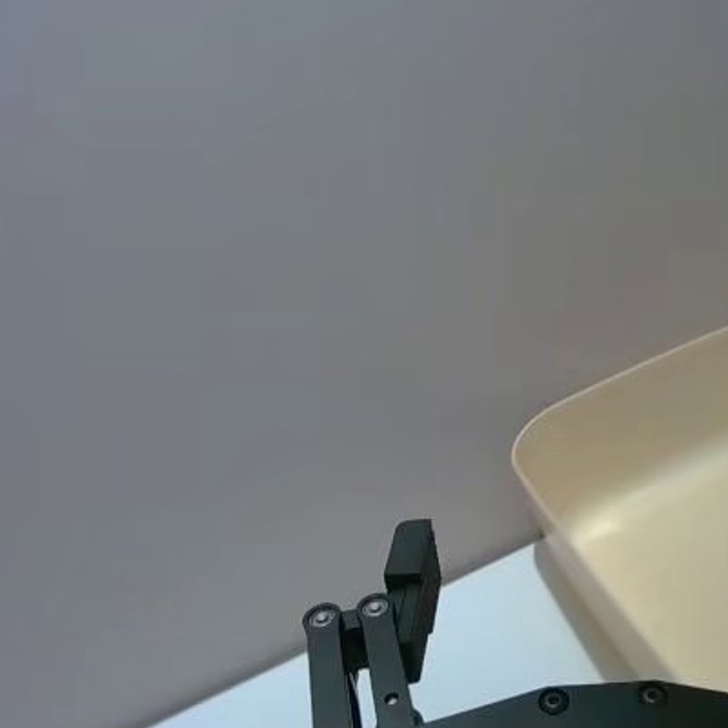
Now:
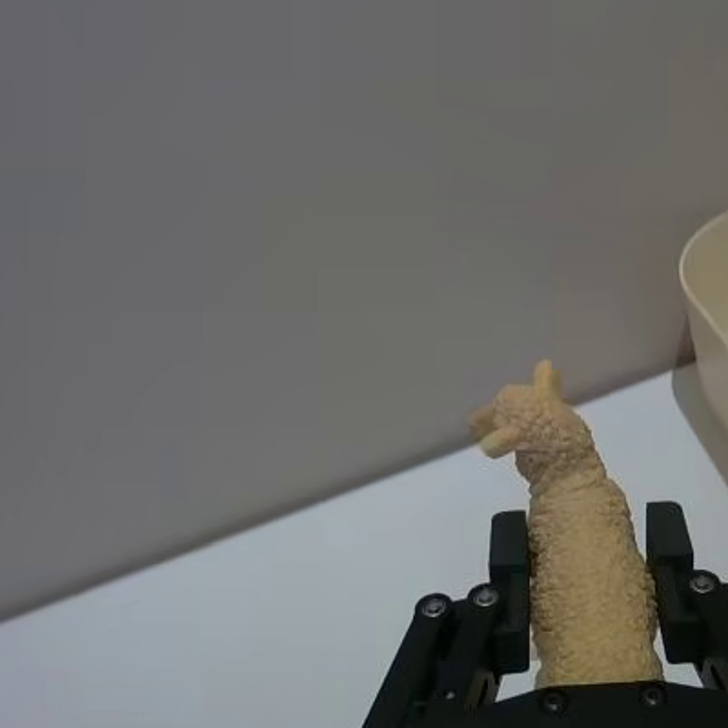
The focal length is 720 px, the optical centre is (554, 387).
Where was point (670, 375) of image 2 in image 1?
[532, 548]
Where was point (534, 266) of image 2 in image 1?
[393, 464]
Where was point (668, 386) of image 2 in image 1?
[531, 558]
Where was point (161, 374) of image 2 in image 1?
[62, 582]
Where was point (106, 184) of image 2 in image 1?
[24, 423]
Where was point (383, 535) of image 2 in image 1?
[264, 721]
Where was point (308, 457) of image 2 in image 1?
[200, 655]
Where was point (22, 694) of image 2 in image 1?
out of view
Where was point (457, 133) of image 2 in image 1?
[315, 363]
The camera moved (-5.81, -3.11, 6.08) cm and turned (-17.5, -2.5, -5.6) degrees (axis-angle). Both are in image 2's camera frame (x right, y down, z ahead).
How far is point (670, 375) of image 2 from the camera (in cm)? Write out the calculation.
Match in image 1: (532, 548)
Lens distortion: small
With the camera's turn undone = (532, 548) rotated by (17.5, 2.5, 5.6) degrees = (559, 324)
Parallax in x = 559 - 670 = -111 px
Pixels from centre = 559 - 554 = 5 px
Depth = (focal length · move right - pixels from centre · move ahead) / parallax = (720 · (-5.81) - 5 · 6.08) / (-111) = (-4183.2 - 30.4) / (-111) = -4213.6 / (-111) = 38.0 cm
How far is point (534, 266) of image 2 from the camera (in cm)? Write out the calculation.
Match in image 1: (393, 464)
Lens distortion: small
With the camera's turn undone = (393, 464) rotated by (17.5, 2.5, 5.6) degrees = (427, 228)
Parallax in x = 427 - 534 = -107 px
Pixels from centre = 427 - 554 = -127 px
Depth = (focal length · move right - pixels from centre · move ahead) / parallax = (720 · (-5.81) - (-127) · 6.08) / (-107) = (-4183.2 - (-772.16)) / (-107) = -3411.04 / (-107) = 31.9 cm
